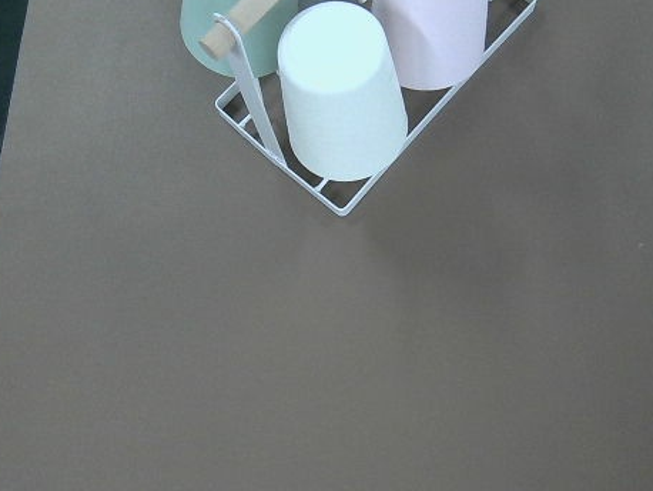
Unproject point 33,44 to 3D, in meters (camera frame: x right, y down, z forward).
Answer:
(-0.236, -0.161, 0.550)

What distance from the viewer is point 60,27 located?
552mm

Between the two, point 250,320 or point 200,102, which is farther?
point 200,102

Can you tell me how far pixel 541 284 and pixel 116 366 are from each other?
1.009ft

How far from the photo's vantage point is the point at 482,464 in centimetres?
43.6

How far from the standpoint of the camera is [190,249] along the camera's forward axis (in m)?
0.49

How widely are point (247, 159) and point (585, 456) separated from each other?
31.9 centimetres

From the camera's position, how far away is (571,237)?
47.0 centimetres

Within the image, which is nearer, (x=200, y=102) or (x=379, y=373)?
(x=379, y=373)

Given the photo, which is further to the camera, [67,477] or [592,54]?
[592,54]

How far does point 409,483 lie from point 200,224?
0.24m

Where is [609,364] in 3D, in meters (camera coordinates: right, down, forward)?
(0.193, 0.081, 0.445)

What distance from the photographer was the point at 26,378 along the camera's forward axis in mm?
478

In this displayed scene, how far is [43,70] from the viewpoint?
1.781ft

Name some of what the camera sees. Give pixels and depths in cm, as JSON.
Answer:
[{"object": "cup rack", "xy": [264, 122], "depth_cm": 43.2}]

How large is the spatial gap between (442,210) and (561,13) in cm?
18.4

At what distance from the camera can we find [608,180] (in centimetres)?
47.9

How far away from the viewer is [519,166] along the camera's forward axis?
48.8 centimetres
